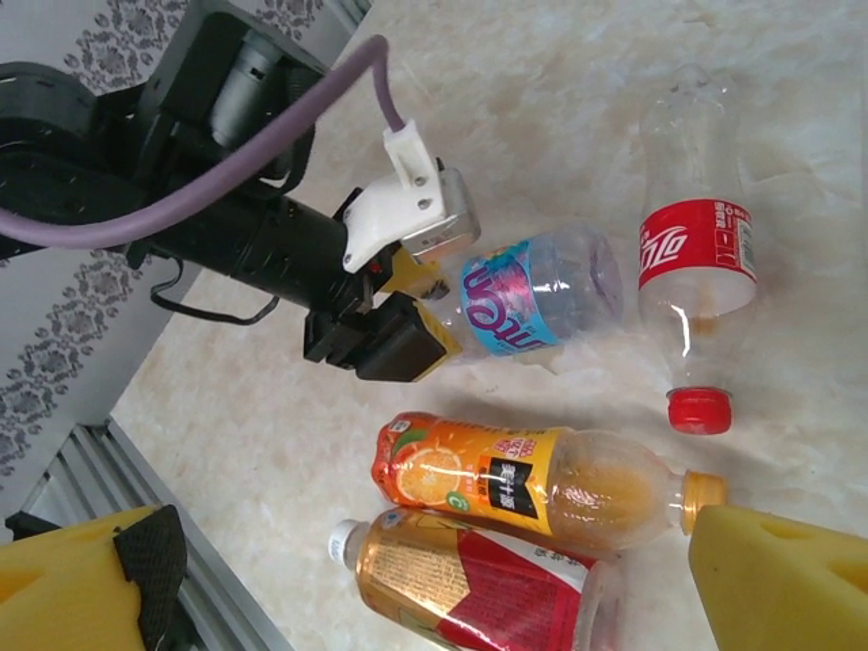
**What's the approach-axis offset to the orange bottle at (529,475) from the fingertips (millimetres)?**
Approximately 155 mm.

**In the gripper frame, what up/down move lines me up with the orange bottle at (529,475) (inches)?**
For the arm to point straight at the orange bottle at (529,475), its up/down shift in the gripper frame is 5 in down.

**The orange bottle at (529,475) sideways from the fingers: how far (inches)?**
2 in to the right to line up with the orange bottle at (529,475).

